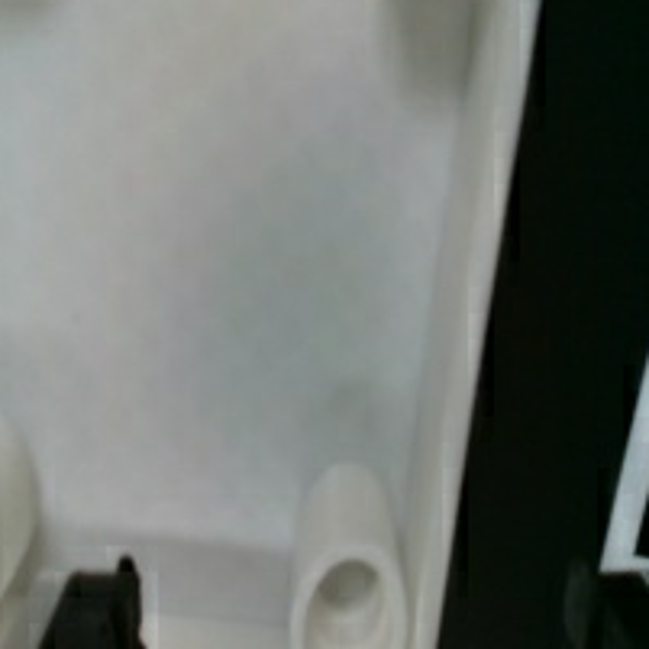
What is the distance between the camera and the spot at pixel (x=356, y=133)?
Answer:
The depth is 5.9 in.
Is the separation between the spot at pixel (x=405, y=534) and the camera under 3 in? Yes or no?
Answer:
no
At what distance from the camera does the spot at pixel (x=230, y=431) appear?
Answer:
Close to 6.4 in.
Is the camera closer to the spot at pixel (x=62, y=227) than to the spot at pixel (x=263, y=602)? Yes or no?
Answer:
yes
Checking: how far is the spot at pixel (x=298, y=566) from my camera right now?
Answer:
The spot at pixel (x=298, y=566) sits about 6.0 in away.
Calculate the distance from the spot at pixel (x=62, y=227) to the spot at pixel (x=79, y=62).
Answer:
It comes to 1.1 in.
